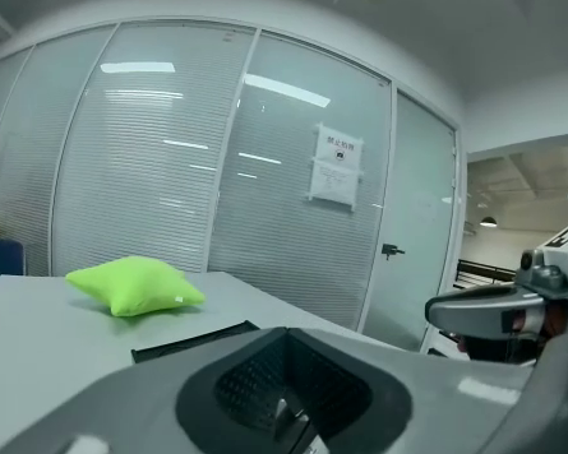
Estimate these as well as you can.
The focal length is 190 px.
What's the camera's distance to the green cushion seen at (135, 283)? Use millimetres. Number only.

382

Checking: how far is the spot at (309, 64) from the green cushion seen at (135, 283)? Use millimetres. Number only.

1501

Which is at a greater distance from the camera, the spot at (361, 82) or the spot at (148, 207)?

spot at (361, 82)

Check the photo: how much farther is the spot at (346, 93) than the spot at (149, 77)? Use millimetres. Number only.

286

